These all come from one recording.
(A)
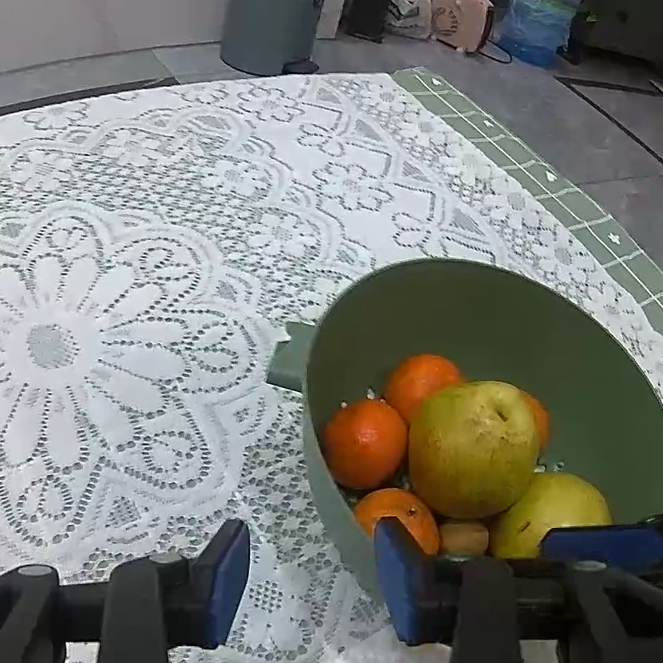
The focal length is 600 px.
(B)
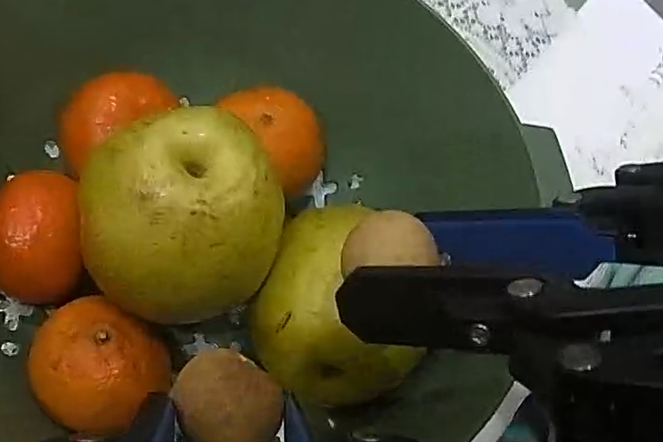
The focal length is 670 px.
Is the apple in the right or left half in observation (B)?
left
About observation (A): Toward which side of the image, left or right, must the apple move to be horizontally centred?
left
